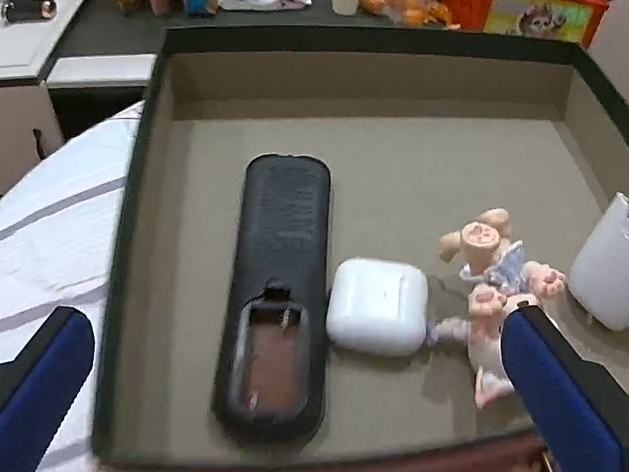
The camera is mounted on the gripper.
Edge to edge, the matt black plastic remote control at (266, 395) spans 42 mm.
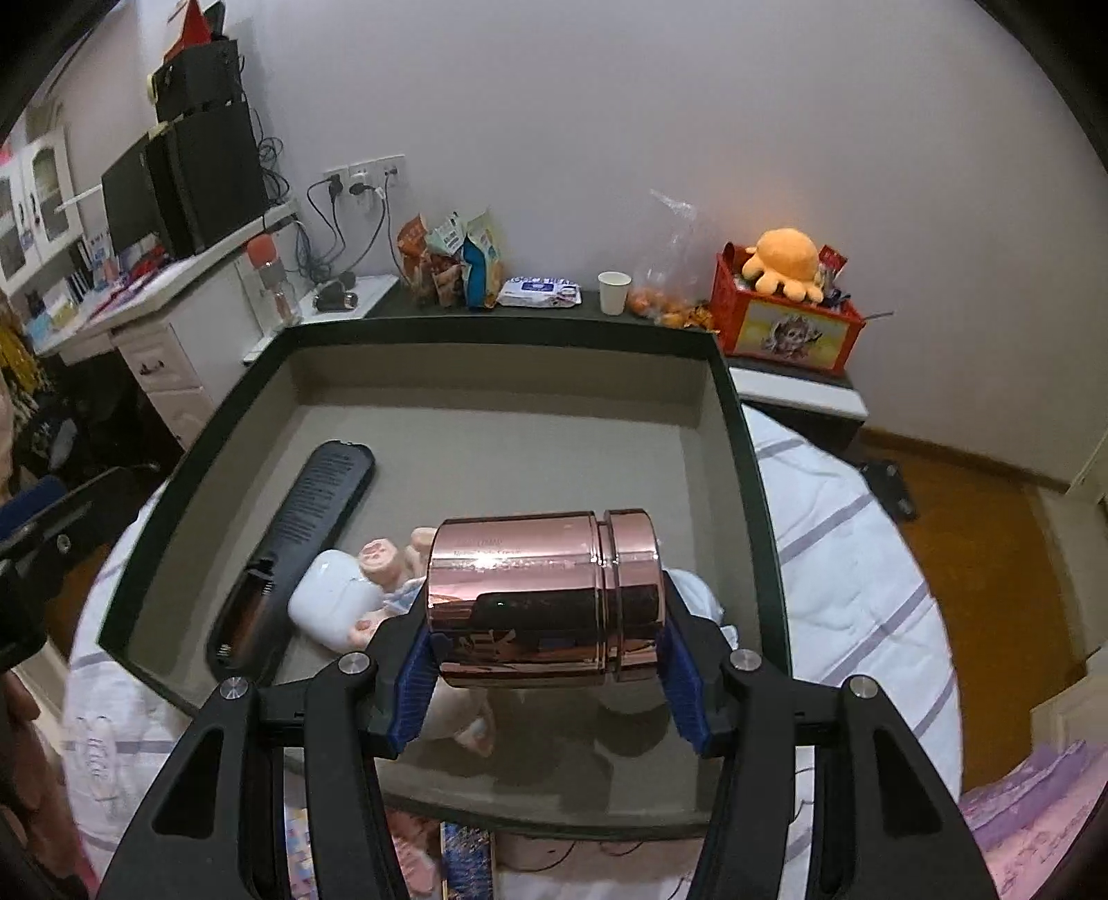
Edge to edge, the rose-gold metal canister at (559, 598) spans 53 mm.
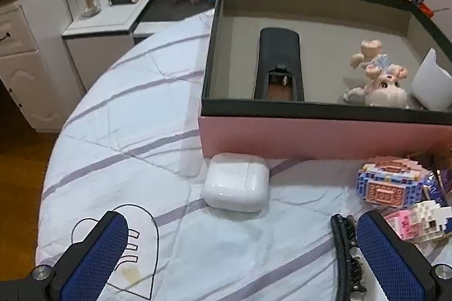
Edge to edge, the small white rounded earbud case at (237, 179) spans 42 mm.
